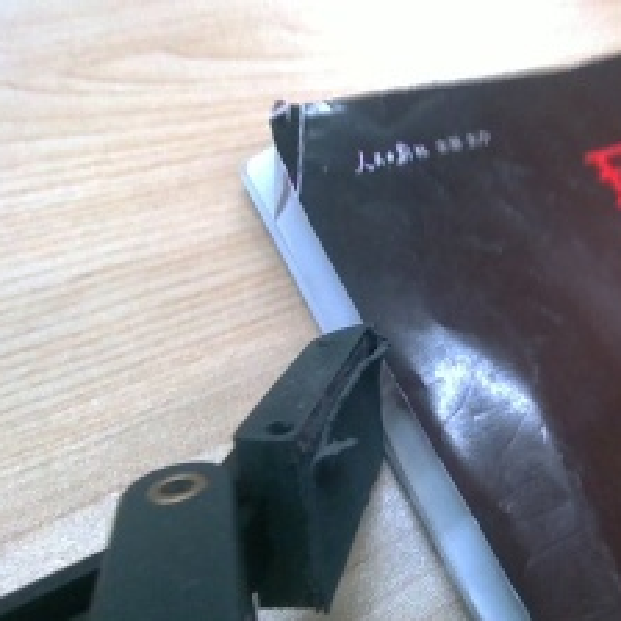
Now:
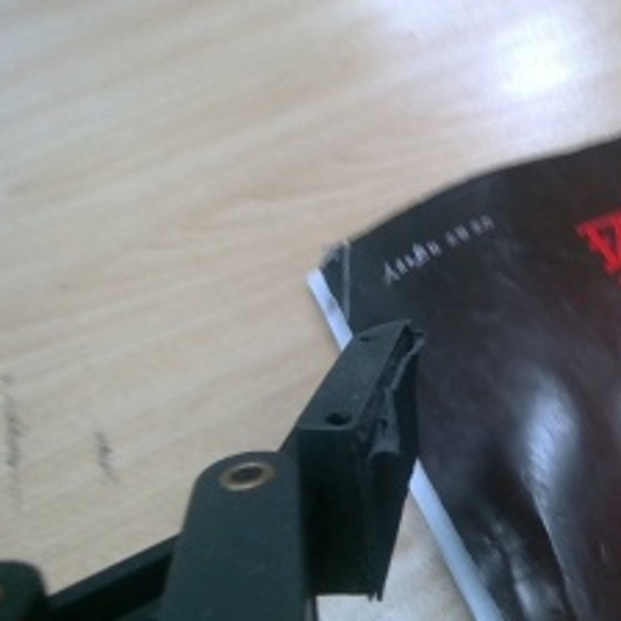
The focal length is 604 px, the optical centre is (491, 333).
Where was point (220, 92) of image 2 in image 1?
out of view
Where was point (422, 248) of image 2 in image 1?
[407, 147]
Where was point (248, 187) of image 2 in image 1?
[159, 36]
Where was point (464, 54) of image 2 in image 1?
out of view
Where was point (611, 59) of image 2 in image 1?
out of view
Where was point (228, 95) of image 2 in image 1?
out of view
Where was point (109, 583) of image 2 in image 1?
on the gripper
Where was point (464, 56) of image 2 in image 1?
out of view
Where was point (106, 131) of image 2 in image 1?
out of view
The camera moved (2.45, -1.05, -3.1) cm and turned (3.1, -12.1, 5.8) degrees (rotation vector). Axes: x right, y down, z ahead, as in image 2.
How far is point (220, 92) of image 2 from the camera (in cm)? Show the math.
In image 1: out of view, so can't triangulate
Depth by eye ≈ 23.1 cm
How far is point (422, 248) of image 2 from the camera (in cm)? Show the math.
In image 1: (407, 147)
Lens distortion: small
Corrected for the turn = (407, 147) rotated by (-3.1, 12.1, -5.8) degrees = (519, 187)
Disparity in x = 519 - 422 = 97 px
Pixels from centre = 519 - 491 = 28 px
Depth = (focal length · move right - pixels from centre · move ahead) / disparity = (604 · 2.45 - 28 · (-3.1)) / 97 = (1479.8 - (-86.8)) / 97 = 1566.6 / 97 = 16.2 cm
